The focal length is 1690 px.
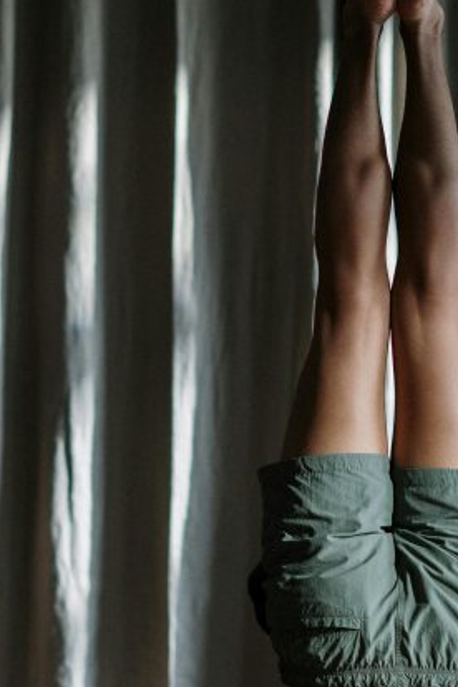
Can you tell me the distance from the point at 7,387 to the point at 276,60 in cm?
104

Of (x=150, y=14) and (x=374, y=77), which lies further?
(x=150, y=14)

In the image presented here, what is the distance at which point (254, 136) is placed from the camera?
4205mm

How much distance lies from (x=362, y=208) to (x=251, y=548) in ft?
5.74

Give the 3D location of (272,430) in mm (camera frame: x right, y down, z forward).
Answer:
(107, 212, 4114)

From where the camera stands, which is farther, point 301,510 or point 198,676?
point 198,676

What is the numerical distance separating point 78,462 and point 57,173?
708 millimetres

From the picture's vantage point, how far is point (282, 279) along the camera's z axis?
414 centimetres

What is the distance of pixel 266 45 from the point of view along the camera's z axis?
13.9 ft

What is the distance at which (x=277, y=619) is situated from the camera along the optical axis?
2.25 m

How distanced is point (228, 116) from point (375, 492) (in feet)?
6.82

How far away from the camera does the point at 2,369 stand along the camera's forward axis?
4.09m

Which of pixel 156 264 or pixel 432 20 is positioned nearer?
pixel 432 20

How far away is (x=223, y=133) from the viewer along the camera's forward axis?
13.8 feet

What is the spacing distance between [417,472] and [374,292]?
0.27 meters

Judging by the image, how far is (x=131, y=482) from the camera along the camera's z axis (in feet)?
13.5

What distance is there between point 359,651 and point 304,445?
308 mm

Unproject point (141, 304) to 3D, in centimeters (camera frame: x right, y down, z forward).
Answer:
(-21, -9, 415)

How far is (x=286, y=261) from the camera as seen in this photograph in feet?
13.6

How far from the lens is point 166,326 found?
4.11 metres

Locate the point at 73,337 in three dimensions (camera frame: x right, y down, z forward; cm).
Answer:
(-37, -1, 407)
